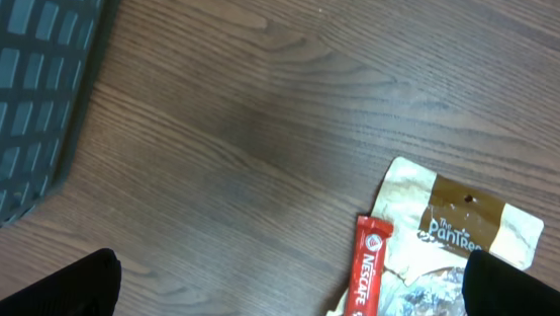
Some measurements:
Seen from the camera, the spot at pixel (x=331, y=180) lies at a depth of 12.7 inches.
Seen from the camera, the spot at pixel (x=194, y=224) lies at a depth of 13.5 inches.
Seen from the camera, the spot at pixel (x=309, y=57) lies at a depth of 12.1 inches.
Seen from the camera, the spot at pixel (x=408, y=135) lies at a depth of 12.2 inches.
